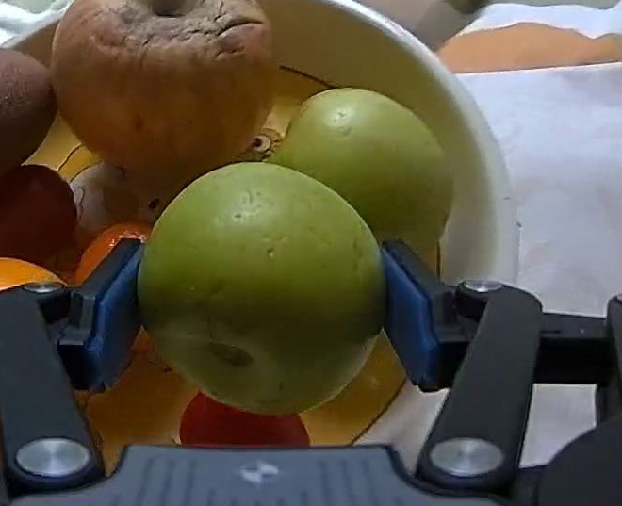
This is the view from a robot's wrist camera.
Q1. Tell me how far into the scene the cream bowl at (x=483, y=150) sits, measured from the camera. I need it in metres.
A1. 0.199 meters.

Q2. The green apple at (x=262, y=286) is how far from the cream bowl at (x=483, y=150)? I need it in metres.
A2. 0.108 meters.

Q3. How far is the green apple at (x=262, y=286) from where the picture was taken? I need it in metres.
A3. 0.114 meters.

